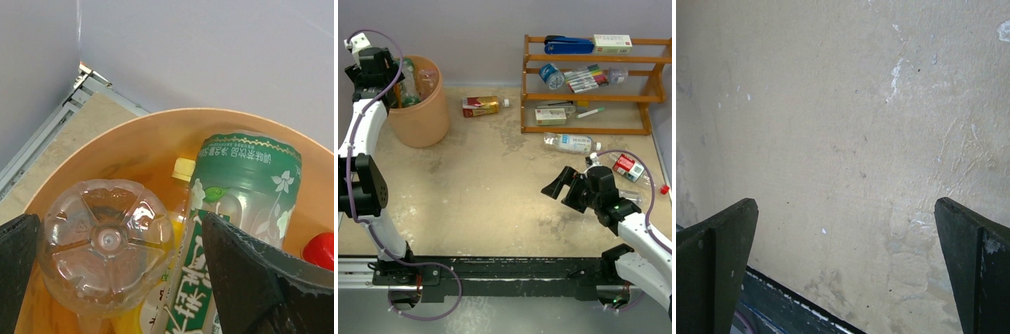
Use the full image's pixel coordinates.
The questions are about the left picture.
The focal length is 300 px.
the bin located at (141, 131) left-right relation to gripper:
Right.
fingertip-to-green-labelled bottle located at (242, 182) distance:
7.7 cm.
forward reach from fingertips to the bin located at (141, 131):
6.9 cm.
